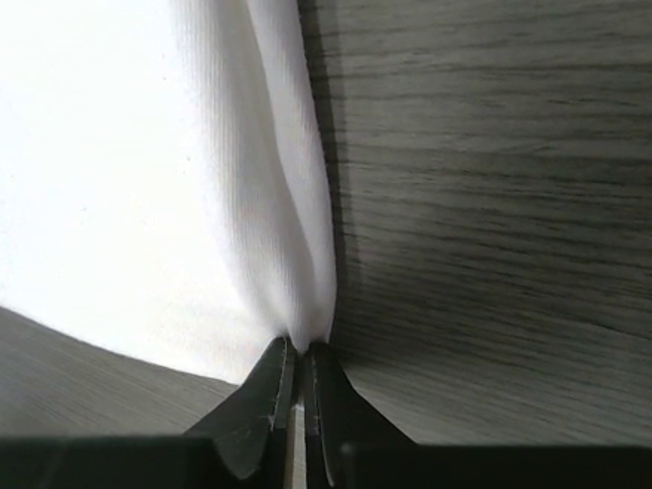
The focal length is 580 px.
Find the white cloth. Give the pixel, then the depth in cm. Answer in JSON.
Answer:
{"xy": [100, 135], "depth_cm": 14.7}

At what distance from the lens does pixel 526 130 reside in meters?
0.098

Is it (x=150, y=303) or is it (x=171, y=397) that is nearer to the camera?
(x=150, y=303)

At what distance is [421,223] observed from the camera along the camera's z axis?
0.118 meters

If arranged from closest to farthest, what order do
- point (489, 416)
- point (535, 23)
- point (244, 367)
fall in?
point (535, 23), point (489, 416), point (244, 367)

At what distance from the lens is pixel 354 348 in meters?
0.145

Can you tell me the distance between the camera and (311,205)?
124 mm

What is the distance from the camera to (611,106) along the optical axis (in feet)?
0.293

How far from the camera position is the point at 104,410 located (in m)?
0.261

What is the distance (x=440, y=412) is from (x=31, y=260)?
0.469 ft

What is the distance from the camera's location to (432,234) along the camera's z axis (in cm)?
11.7

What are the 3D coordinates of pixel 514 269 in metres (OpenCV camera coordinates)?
(0.035, 0.005, 0.110)

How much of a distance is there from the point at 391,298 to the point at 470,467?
97 mm

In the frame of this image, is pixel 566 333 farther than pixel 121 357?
No

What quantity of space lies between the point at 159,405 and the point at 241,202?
132mm

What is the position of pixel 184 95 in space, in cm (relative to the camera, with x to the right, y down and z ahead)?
(-2.9, -3.1, 12.2)

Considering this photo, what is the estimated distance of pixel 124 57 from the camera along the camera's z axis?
0.425 ft

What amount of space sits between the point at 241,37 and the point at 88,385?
0.658 ft
